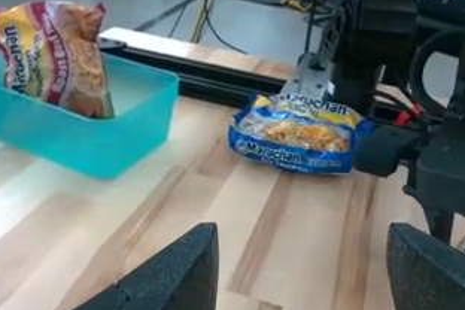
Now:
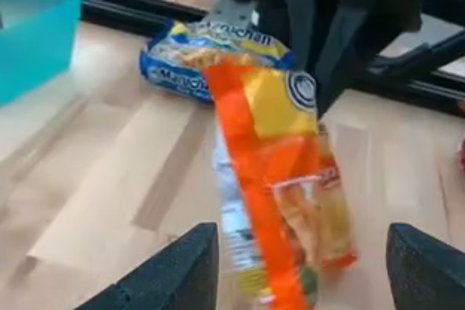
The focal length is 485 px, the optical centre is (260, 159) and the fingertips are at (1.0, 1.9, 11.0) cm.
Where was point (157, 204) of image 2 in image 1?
[248, 272]
